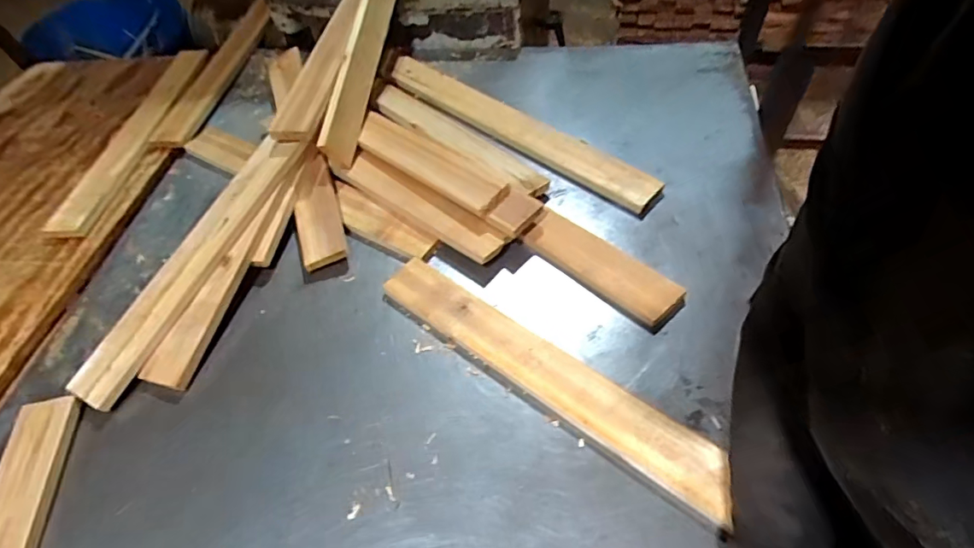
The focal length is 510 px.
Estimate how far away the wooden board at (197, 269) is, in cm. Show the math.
Edge pixels: (292, 142), (86, 401)
Real span ≈ 41.3 cm
Span in the image = √((292 - 86)² + (401 - 142)²) = 331 px
Depth = focal length · real span / span in the image = 510 · 41.3 / 331 = 63.6 cm
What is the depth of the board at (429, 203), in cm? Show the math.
Edge pixels: (351, 166), (497, 254)
Real span ≈ 23.3 cm
Span in the image = √((497 - 351)² + (254 - 166)²) = 170 px
Depth = focal length · real span / span in the image = 510 · 23.3 / 170 = 69.9 cm
